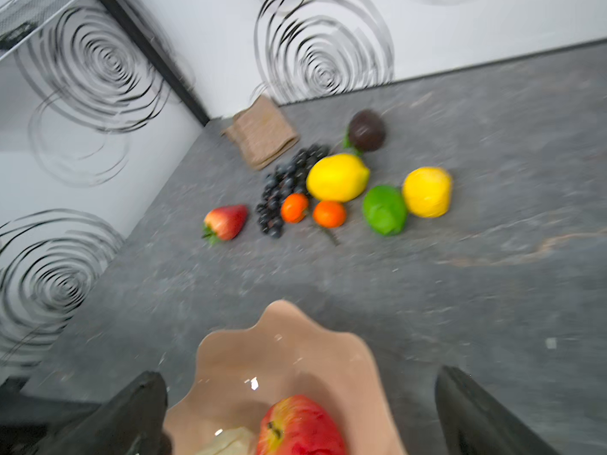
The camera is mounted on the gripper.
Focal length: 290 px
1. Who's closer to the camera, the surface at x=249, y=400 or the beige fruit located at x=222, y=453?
the beige fruit located at x=222, y=453
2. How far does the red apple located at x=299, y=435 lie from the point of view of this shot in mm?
roughly 222 millimeters
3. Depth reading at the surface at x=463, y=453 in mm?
roughly 83 millimeters
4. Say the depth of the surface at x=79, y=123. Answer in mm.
roughly 644 millimeters
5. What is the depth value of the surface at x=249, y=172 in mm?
roughly 594 millimeters
